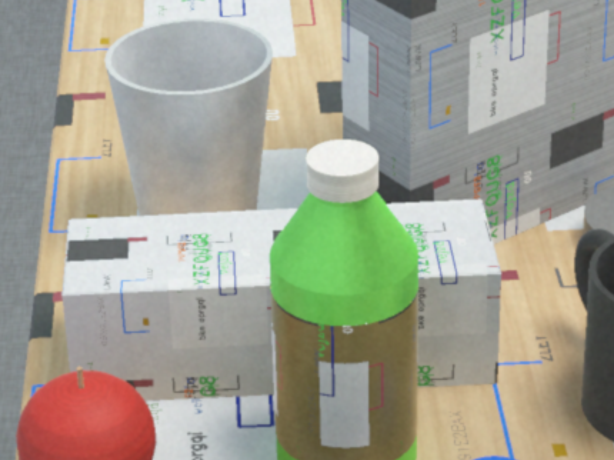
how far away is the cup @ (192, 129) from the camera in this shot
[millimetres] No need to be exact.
The camera is 989 mm from the cup @ (192, 129).
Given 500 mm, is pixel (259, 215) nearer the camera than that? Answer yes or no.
No.
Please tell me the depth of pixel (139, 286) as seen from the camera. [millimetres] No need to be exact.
It's 905 mm away.
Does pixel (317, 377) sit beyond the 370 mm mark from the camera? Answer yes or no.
Yes.
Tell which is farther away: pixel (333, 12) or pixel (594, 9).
I think pixel (333, 12).
